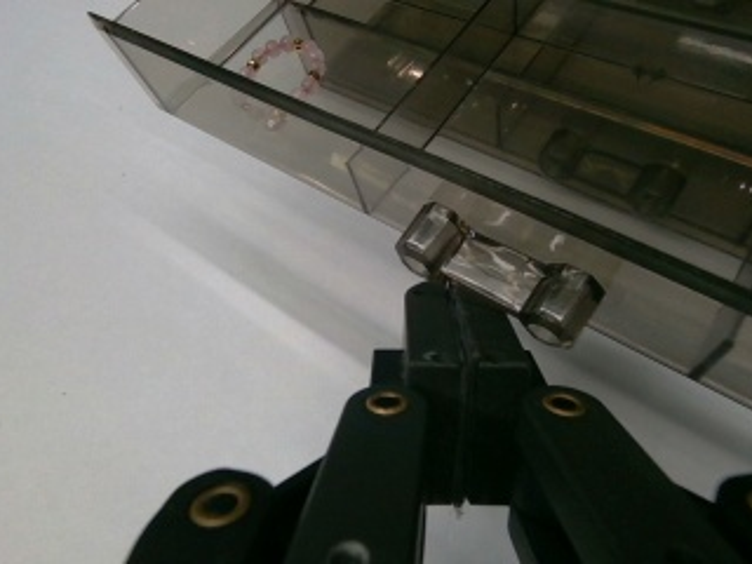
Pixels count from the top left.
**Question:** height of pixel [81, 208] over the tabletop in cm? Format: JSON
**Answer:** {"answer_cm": 0.0}

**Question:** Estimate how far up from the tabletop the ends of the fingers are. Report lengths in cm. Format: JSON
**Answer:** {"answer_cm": 2.8}

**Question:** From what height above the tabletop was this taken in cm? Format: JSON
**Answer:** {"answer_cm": 13.1}

